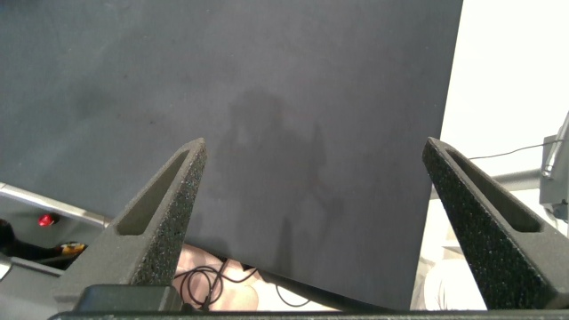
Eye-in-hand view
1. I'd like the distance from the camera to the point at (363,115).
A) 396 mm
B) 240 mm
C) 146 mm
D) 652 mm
A) 396 mm
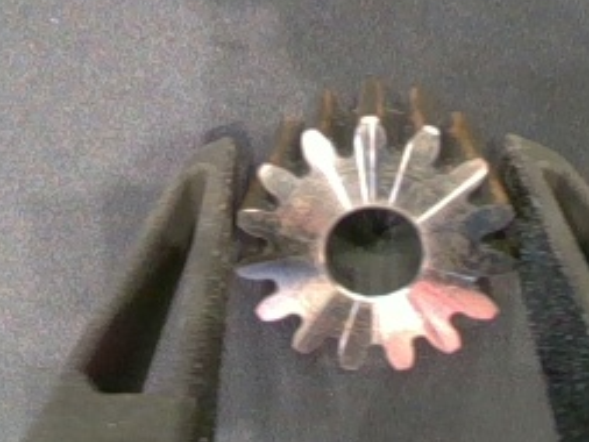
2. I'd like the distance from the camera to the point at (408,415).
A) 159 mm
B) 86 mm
A) 159 mm
